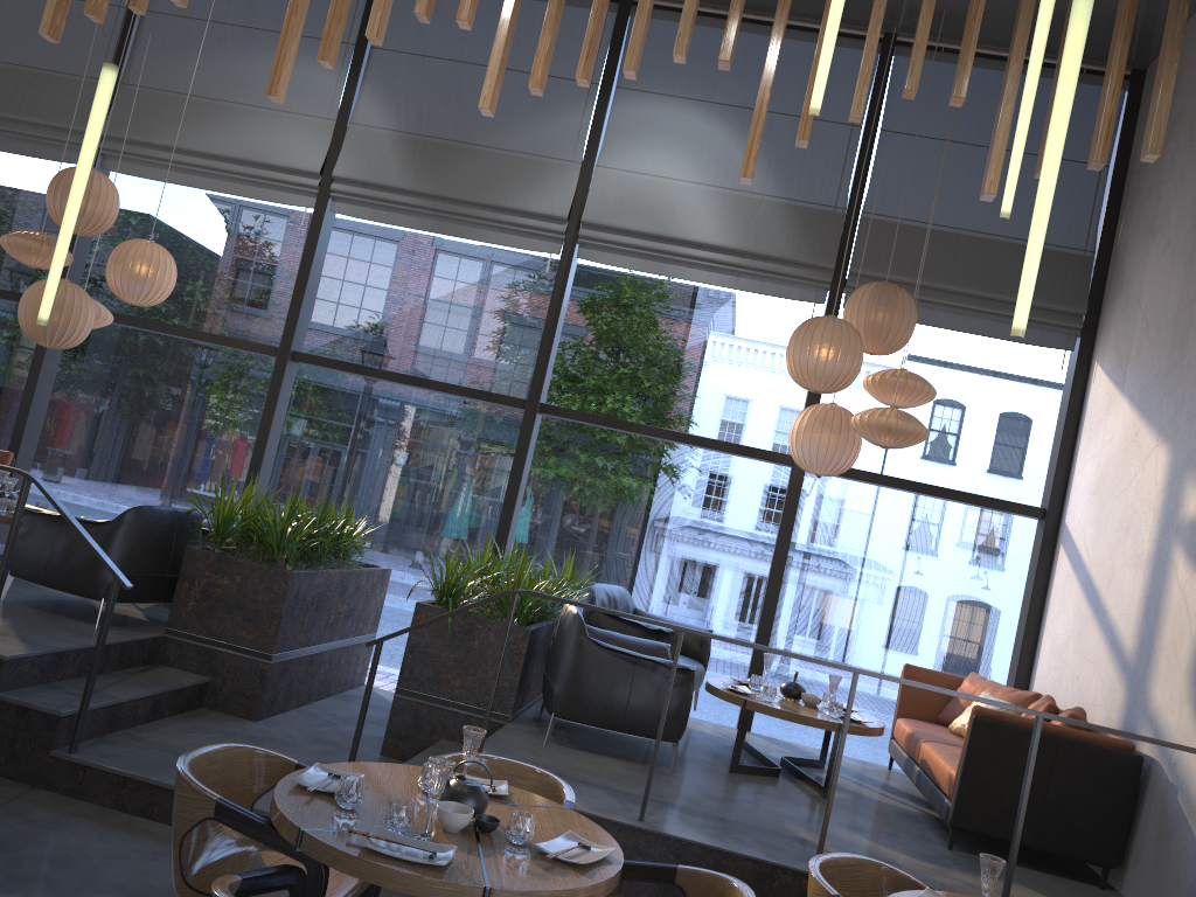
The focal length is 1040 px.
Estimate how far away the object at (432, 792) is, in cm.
298.3
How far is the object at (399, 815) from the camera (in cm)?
298.7
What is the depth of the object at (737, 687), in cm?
617.4
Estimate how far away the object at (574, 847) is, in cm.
312.3
